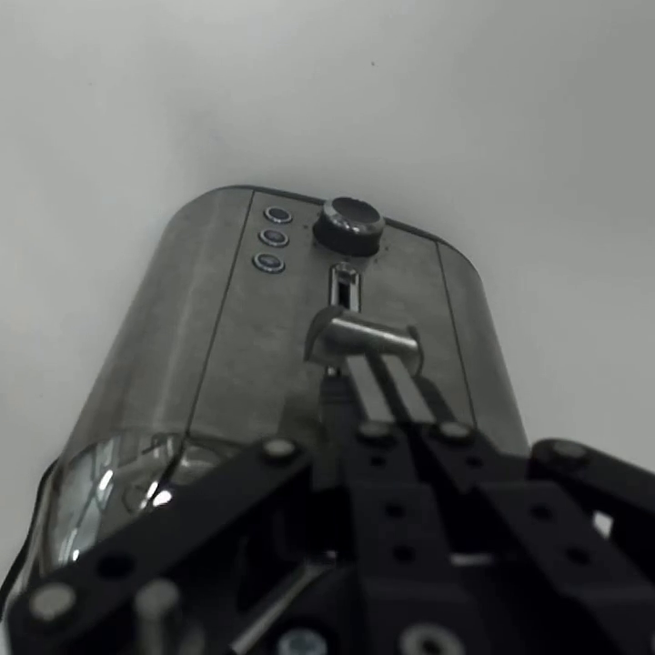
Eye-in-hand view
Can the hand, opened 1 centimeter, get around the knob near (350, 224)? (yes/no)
No.
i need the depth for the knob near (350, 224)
0.27 meters from the camera.
